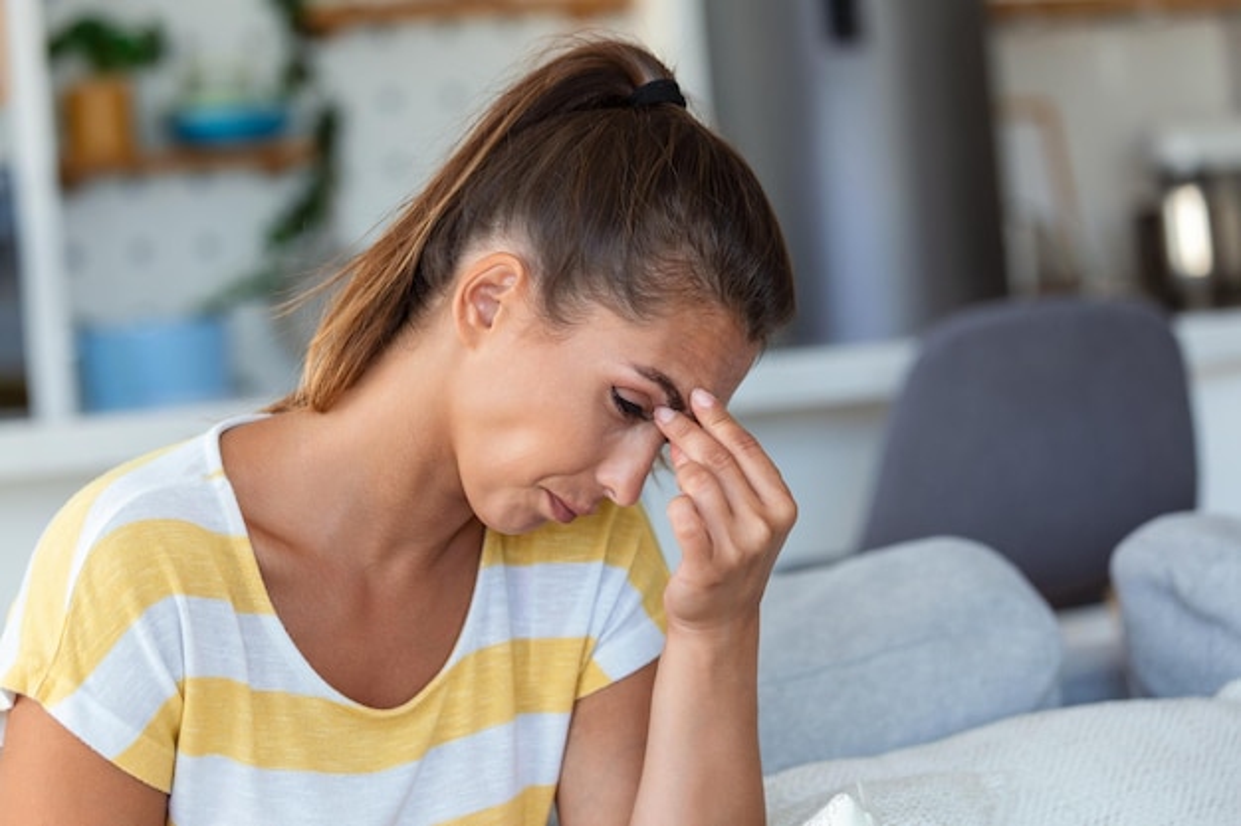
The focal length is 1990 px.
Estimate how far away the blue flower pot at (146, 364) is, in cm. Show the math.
Opposite edges: (79, 370), (229, 358)
Physical size ≈ 30.9 cm
Size in the image = √((229 - 79)² + (370 - 358)²) = 150 px
Distance from the camera = focal length × physical size / size in the image = 1990 × 30.9 / 150 = 409.9 cm
